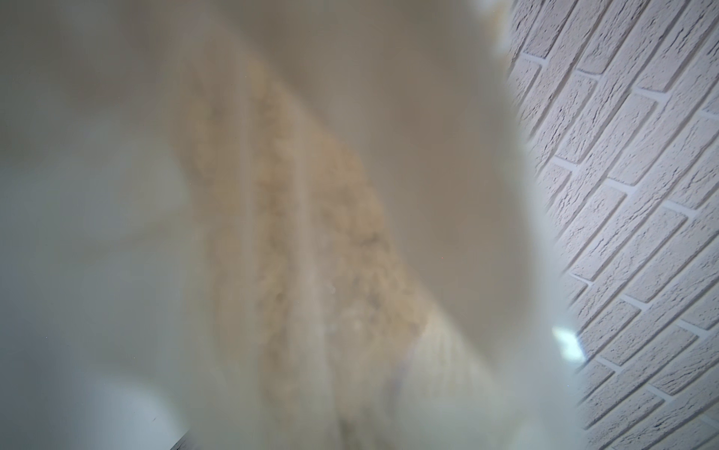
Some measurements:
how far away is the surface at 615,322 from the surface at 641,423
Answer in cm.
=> around 22 centimeters
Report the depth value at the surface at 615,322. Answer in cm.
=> around 53 centimeters
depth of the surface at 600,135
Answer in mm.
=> around 479 millimeters
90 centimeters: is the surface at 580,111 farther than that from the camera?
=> no
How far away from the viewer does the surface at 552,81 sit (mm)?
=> around 491 millimeters
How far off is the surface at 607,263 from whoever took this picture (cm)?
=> around 51 centimeters
